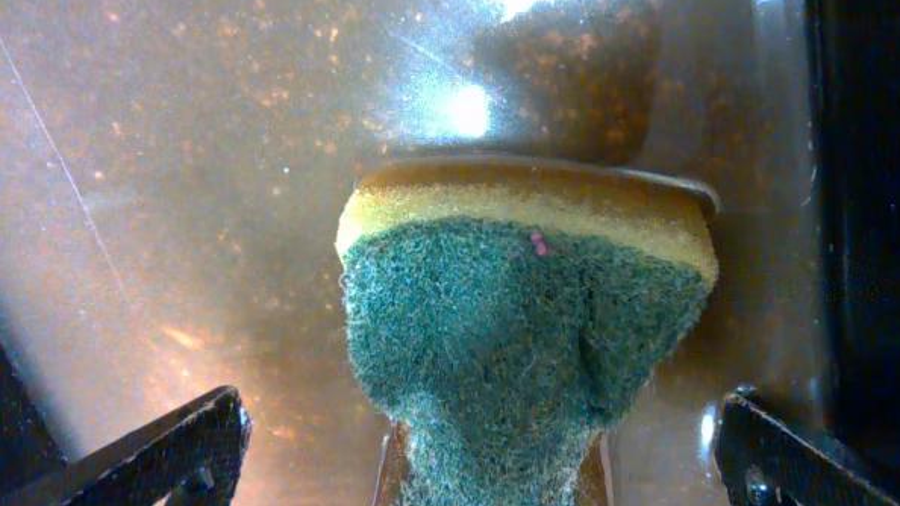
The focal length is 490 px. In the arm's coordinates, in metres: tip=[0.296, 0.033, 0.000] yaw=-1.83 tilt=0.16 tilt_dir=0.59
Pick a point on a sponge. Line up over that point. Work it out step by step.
Sponge: pixel (528, 312)
Going straight down, the gripper lands at: (477, 414)
Error right in the image ≈ 0.008 m
Error up in the image ≈ 0.028 m
Image right, in the arm's axes = (cos(yaw), sin(yaw)) = (cos(-1.83), sin(-1.83)) = (-0.256, -0.967)
Image up, in the arm's axes = (-sin(yaw), cos(yaw)) = (0.967, -0.256)
Move = error right · image right + error up · image up = 0.008 · (-0.256, -0.967) + 0.028 · (0.967, -0.256) = (0.025, -0.015) m
Goal = tip + move = (0.296, 0.033) + (0.025, -0.015) = (0.321, 0.018) m
Length of the move = √(0.025² + (-0.015)²) = 0.029 m
Lined up before moving (within 0.02 m)? 0.029 ≥ 0.02, so no
